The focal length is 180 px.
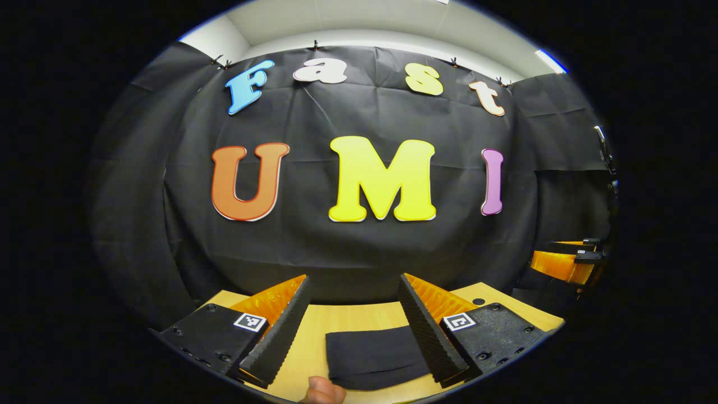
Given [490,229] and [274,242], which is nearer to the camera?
[274,242]

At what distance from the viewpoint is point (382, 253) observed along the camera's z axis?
20.97 inches

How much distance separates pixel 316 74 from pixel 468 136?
68.0cm

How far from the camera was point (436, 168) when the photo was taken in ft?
1.857

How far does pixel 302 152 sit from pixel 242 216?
303 mm

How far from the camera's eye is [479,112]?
1.929ft

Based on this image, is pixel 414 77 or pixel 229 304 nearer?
pixel 229 304

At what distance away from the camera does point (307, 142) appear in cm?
51.9

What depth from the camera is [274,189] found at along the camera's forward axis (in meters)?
0.502

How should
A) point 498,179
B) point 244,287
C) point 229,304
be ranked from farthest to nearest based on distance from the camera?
point 498,179 → point 244,287 → point 229,304

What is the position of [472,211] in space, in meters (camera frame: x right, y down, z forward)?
(0.420, 0.021, 0.566)

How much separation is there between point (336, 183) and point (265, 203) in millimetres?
229

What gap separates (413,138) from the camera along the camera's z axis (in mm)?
559

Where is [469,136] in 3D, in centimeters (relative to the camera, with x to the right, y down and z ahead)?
(46.2, -33.0, 58.4)

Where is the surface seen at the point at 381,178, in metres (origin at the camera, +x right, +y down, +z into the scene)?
(0.070, -0.097, 0.535)

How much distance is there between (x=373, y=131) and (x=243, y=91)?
0.608 meters

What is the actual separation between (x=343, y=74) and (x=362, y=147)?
0.405 metres

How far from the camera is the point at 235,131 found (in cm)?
49.7

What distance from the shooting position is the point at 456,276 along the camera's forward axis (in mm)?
590

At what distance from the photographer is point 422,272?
1.849 feet

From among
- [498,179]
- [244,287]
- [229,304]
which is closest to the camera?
[229,304]

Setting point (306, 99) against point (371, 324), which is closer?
point (371, 324)

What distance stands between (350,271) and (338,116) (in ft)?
1.890
